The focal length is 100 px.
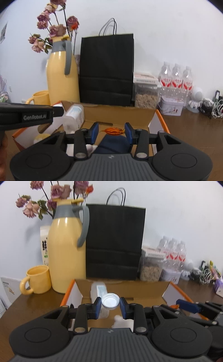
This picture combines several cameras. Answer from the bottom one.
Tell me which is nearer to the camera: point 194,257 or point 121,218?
point 121,218

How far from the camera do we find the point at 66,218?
0.849 ft

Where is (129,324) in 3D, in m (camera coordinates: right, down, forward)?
(0.037, 0.100, 0.189)

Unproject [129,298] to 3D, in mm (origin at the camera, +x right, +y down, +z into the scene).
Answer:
(63, 81, 339)

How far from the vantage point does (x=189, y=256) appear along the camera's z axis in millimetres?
545

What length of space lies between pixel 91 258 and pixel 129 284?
0.695ft

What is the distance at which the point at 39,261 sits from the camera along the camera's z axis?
1.832ft

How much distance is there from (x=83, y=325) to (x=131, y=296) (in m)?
0.290

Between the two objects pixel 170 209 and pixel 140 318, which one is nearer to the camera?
pixel 140 318

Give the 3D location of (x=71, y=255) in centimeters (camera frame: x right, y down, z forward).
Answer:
(-11.8, -5.6, 29.4)

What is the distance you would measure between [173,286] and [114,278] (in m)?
0.260

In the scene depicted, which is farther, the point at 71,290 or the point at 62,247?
the point at 62,247

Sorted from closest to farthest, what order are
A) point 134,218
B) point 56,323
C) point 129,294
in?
point 56,323
point 129,294
point 134,218

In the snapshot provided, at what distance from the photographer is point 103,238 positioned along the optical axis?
413 millimetres

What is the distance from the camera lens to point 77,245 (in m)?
0.285

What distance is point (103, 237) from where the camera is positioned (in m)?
0.412

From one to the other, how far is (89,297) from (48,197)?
591 mm

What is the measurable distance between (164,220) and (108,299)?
0.546 meters

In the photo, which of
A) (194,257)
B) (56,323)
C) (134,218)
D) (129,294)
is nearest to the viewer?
(56,323)

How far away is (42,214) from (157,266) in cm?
55.6

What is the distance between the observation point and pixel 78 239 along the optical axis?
0.274 m

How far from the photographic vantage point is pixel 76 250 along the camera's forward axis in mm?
297

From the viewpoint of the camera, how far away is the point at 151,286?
32.8 cm
